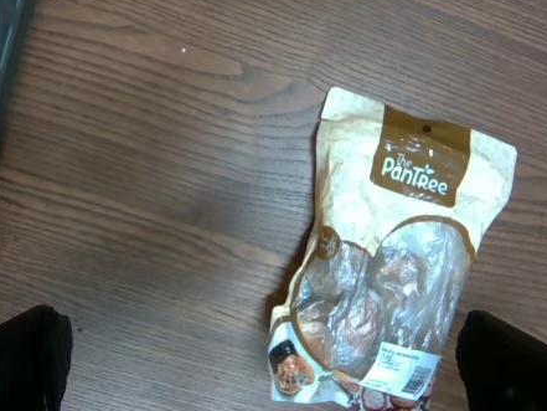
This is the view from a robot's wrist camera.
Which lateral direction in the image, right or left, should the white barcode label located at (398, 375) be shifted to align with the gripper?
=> left
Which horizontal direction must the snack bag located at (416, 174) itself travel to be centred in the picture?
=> left
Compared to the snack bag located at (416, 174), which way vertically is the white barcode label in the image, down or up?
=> down
